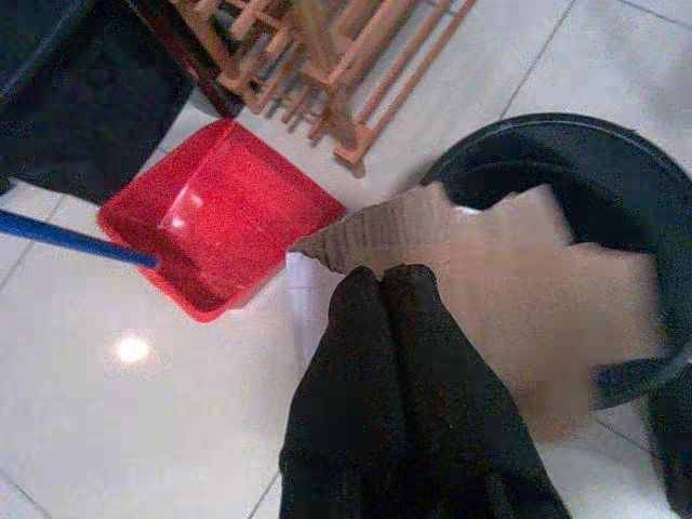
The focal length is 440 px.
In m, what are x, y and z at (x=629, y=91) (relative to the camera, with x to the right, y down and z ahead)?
(0.393, -0.235, 0.609)

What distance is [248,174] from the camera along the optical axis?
69.7 centimetres

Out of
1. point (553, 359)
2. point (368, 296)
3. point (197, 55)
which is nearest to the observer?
point (368, 296)

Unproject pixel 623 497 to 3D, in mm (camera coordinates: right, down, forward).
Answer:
(336, 291, 534)

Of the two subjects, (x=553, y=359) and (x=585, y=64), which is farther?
(x=585, y=64)

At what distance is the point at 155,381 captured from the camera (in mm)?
639

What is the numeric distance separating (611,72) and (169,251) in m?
0.69

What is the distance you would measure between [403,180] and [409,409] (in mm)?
614

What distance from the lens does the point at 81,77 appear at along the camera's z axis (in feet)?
1.70

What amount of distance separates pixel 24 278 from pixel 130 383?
24.3 cm

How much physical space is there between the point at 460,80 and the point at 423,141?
0.348 ft

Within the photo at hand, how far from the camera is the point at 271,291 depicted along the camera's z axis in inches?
24.56

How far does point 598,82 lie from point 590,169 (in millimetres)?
283

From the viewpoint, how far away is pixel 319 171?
0.68 m

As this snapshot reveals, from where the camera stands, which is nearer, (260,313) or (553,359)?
(553,359)

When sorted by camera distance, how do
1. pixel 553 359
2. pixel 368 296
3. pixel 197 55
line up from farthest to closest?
pixel 197 55 > pixel 553 359 > pixel 368 296

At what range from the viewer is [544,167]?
0.46 metres

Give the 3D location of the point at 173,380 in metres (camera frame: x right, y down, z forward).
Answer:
(-0.252, 0.174, 0.635)

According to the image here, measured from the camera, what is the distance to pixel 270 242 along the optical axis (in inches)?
27.05

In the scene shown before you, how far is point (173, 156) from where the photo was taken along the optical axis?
0.66 meters

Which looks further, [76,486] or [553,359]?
[76,486]

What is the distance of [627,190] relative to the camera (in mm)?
407

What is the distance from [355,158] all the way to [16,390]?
61.9cm
